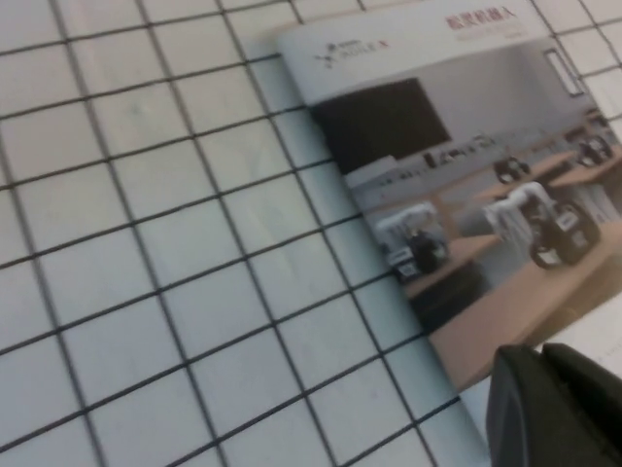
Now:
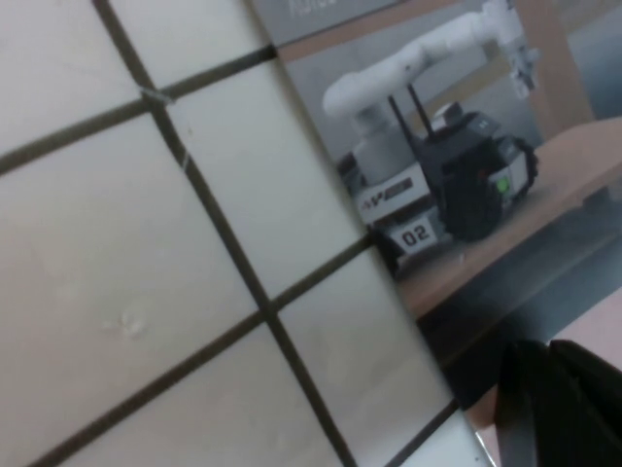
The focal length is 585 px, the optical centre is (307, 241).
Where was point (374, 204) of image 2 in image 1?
[393, 259]
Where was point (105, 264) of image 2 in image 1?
[304, 270]
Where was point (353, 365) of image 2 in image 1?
[382, 316]
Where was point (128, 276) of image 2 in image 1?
[310, 275]
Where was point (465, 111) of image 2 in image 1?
[423, 231]
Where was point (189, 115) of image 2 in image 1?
[329, 231]
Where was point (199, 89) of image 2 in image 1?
[333, 224]
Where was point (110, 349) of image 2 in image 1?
[303, 294]
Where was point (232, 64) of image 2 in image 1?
[343, 217]
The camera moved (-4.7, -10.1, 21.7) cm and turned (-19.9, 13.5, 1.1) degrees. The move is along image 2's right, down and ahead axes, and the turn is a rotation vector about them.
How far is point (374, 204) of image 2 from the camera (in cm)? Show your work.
Same point in image 1: (393, 259)
Lens distortion: small
With the camera's turn undone = (393, 259) rotated by (19.9, -13.5, -1.1) degrees = (252, 49)
Shift in y = 49 - 204 = -155 px
Pixels from centre = 49 - 241 = -192 px
Depth = (focal length × move down - pixels from centre × move ahead) / shift = (585 × (-10.1) - (-192) × 21.7) / (-155) = (-5908.5 - (-4166.4)) / (-155) = -1742.1 / (-155) = 11.2 cm
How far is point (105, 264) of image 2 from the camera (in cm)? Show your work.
Same point in image 1: (304, 270)
Lens distortion: small
With the camera's turn undone = (304, 270) rotated by (19.9, -13.5, -1.1) degrees = (157, 60)
Shift in y = 60 - 264 = -204 px
Pixels from centre = 60 - 241 = -181 px
Depth = (focal length × move down - pixels from centre × move ahead) / shift = (585 × (-10.1) - (-181) × 21.7) / (-204) = (-5908.5 - (-3927.7)) / (-204) = -1980.8 / (-204) = 9.7 cm
